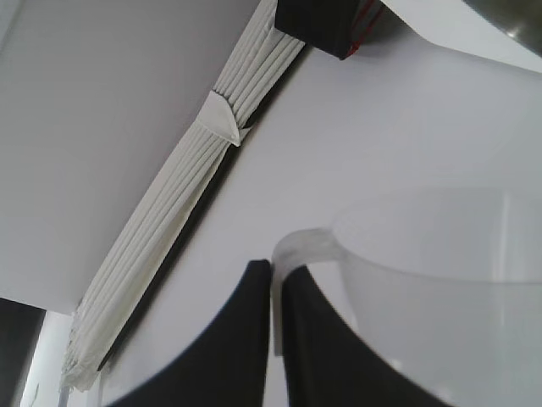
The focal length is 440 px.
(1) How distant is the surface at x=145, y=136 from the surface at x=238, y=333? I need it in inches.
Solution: The 3D distance between the surface at x=238, y=333 and the surface at x=145, y=136 comes to 19.7 inches.
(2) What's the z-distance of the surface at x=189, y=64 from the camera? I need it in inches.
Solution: The surface at x=189, y=64 has a depth from the camera of 20.8 inches.
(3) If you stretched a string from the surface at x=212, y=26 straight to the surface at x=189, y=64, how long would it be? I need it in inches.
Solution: The surface at x=212, y=26 and the surface at x=189, y=64 sit about 2.0 inches from each other.
